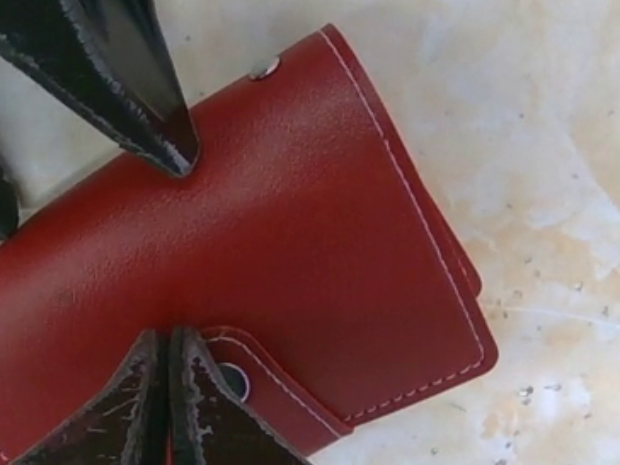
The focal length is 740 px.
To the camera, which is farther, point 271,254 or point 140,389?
point 271,254

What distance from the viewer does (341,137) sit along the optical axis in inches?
5.58

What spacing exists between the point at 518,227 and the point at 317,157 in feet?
0.199

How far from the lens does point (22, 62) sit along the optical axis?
0.094 meters

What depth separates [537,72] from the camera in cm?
16.9

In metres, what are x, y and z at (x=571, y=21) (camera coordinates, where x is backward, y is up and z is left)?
(-0.168, 0.045, -0.054)

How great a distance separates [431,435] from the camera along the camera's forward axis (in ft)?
0.628

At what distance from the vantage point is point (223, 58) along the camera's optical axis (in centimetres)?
15.4

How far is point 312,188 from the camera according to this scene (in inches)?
5.64

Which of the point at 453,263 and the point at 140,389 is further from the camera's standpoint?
the point at 453,263

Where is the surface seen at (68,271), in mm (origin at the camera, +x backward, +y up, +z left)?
(-141, -8, 48)

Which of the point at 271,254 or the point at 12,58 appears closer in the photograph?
the point at 12,58

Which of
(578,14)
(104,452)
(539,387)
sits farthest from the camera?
(539,387)

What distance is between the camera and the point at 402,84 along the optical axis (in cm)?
16.4

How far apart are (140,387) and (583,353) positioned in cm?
12.6

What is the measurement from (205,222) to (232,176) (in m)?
0.010

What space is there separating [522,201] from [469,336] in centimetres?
3.9

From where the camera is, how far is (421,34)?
0.531ft

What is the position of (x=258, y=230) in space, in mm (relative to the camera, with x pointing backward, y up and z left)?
(-144, 0, 11)

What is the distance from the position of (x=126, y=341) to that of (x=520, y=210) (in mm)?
94

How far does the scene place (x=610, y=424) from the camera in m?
0.201

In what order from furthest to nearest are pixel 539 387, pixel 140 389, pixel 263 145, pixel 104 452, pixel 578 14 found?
pixel 539 387 → pixel 578 14 → pixel 263 145 → pixel 140 389 → pixel 104 452

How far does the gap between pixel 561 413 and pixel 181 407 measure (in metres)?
0.128
